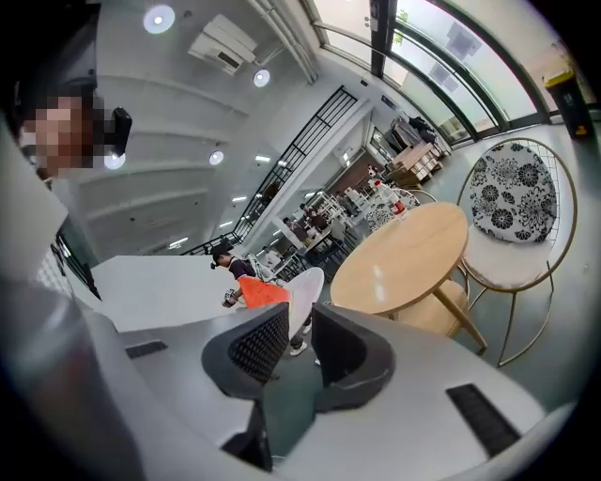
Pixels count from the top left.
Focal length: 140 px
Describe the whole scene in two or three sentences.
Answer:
This is a wide fisheye view of a large indoor space with a high white ceiling, round lights and a railed upper level. A round wooden table and a wire-framed chair stand on the right near tall windows, while a person stands near a white surface in the middle. Further back there are more tables, chairs and assorted items, and the dark jaws of a gripper show at the bottom.
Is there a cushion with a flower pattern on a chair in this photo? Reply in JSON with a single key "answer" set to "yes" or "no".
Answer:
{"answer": "yes"}
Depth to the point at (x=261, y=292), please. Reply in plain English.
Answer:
16 cm.
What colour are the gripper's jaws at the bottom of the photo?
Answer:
The gripper's jaws are black.
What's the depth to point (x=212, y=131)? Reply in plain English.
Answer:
It's roughly 336 cm from the lens.
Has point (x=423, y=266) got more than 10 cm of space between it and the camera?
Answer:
Yes.
